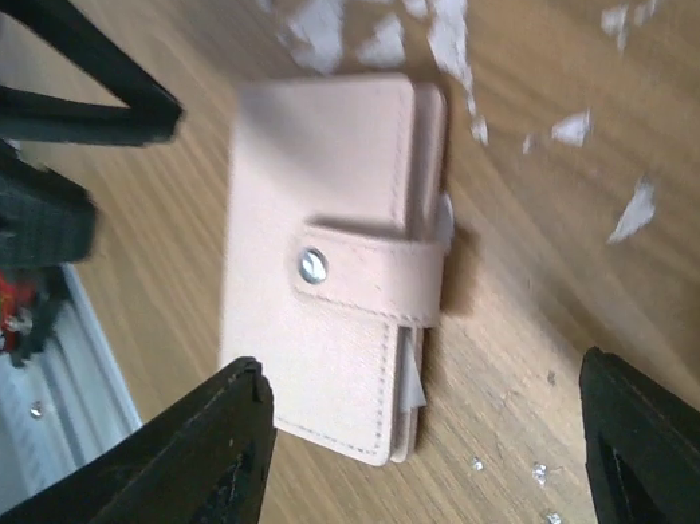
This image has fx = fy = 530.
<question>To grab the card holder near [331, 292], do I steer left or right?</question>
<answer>Left</answer>
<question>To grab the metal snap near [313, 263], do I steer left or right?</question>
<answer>Left</answer>
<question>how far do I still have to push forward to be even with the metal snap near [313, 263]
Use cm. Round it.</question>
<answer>About 5 centimeters</answer>
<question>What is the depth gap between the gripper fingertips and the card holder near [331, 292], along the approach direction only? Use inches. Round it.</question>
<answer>About 2 inches</answer>
